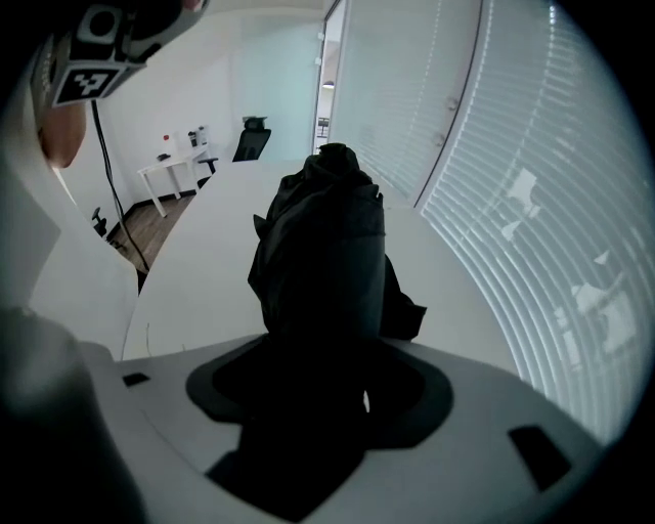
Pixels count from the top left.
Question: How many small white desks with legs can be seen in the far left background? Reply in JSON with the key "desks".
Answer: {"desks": 1}

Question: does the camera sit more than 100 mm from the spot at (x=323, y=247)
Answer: No

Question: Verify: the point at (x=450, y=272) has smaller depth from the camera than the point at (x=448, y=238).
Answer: Yes

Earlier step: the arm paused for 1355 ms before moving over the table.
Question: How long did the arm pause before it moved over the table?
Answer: 1355 ms

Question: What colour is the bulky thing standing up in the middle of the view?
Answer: It is black.

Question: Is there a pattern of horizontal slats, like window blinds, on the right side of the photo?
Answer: Yes, horizontal slats like blinds run along the right side.

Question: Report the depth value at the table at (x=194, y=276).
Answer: 184 mm

